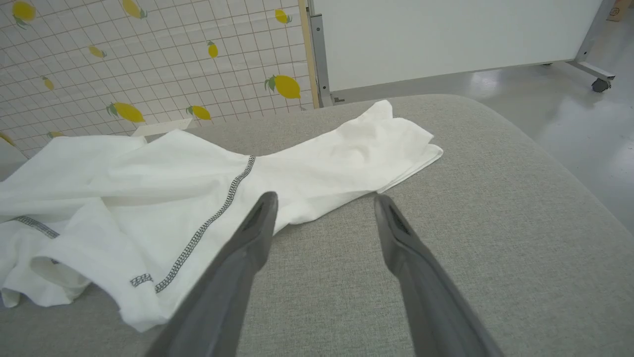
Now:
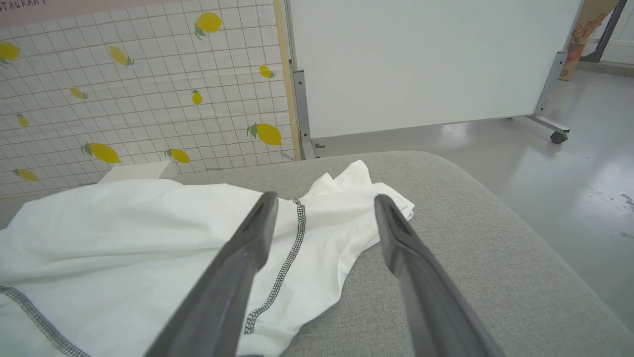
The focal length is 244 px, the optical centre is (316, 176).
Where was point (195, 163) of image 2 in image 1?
[216, 120]
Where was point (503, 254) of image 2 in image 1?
[536, 190]
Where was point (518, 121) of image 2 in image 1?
[556, 68]
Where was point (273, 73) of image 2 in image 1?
[290, 18]
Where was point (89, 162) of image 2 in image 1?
[115, 123]
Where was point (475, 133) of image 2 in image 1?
[508, 81]
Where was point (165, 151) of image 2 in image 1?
[186, 109]
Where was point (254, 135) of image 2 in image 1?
[273, 88]
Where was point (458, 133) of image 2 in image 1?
[488, 81]
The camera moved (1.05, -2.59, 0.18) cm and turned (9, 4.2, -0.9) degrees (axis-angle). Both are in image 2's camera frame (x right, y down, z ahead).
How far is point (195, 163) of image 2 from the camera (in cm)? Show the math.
In image 1: (216, 120)
Lens distortion: small
With the camera's turn undone = (216, 120) rotated by (-9, -4.2, 0.9) degrees = (198, 156)
Disparity in y = 156 - 163 = -7 px, too small to triangulate
Estimated depth: about 91.5 cm
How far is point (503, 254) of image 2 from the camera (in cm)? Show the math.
In image 1: (536, 190)
Lens distortion: too large to triangulate
Estimated depth: about 26.3 cm
